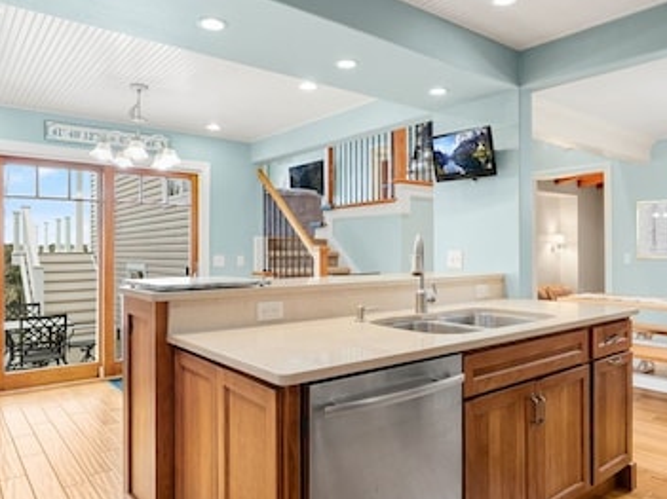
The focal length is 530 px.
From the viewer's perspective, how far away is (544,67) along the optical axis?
325 cm

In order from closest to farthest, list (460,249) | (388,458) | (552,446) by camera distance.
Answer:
(388,458)
(552,446)
(460,249)

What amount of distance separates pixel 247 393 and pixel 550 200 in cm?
837

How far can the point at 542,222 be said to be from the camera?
344 inches

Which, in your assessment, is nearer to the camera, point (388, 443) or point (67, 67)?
point (388, 443)

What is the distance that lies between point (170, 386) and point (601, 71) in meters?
2.87

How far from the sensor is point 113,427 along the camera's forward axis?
395cm

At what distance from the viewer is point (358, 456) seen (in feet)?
5.30

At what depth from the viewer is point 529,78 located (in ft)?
10.9

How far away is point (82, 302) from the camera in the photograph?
5.45 metres

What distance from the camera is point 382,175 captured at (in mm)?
6457

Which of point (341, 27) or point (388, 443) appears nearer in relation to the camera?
point (388, 443)

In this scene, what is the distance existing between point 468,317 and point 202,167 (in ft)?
13.0

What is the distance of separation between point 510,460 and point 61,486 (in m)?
2.41

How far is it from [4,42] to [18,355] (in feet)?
9.69

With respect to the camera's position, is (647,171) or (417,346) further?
(647,171)

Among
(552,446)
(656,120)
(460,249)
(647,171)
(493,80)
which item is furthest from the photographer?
(647,171)

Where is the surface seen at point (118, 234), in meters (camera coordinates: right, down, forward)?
(-2.17, -0.16, 5.55)

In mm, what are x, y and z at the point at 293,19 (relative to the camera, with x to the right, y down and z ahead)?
(-175, -1048, 2436)

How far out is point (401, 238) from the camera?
635 centimetres

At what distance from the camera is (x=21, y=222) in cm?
511

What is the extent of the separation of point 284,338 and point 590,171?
5598 mm

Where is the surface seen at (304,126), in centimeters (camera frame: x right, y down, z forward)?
(-27, -126, 544)
